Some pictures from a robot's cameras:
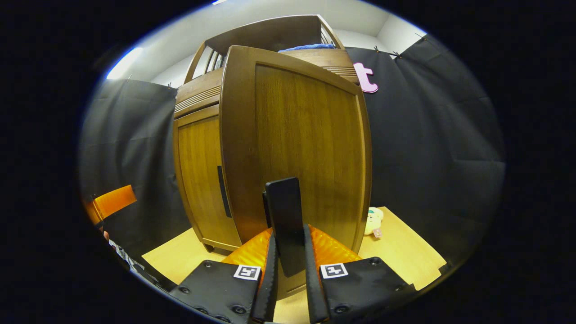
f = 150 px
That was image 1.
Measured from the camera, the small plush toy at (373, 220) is 0.55 m away.
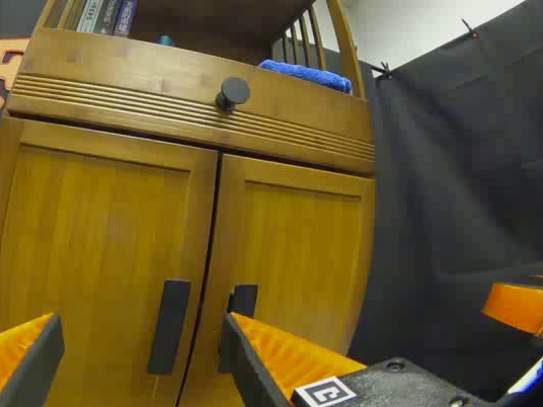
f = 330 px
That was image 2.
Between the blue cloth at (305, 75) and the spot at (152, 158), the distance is 0.30 m.
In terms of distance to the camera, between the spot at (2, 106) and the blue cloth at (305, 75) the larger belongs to the spot at (2, 106).
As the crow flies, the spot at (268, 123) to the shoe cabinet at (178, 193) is 0.16 m.
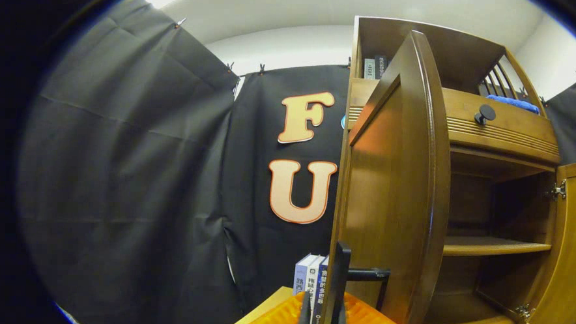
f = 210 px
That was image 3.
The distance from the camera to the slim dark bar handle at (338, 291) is 0.10 m.
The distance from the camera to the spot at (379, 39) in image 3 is 0.60 m.
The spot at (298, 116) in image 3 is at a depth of 0.96 m.
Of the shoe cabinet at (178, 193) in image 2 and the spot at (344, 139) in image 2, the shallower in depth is the shoe cabinet at (178, 193) in image 2.
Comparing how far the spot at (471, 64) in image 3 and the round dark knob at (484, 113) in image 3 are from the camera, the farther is the spot at (471, 64) in image 3.
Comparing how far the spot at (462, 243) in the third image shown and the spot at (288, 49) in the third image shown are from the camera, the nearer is the spot at (462, 243) in the third image shown.
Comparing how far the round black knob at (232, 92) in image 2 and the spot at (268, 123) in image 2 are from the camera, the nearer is the round black knob at (232, 92) in image 2.
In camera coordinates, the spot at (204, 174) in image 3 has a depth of 0.88 m.
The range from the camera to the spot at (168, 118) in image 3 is 0.74 m.
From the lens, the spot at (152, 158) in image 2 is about 0.34 m away.
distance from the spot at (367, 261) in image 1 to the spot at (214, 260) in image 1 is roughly 0.63 m
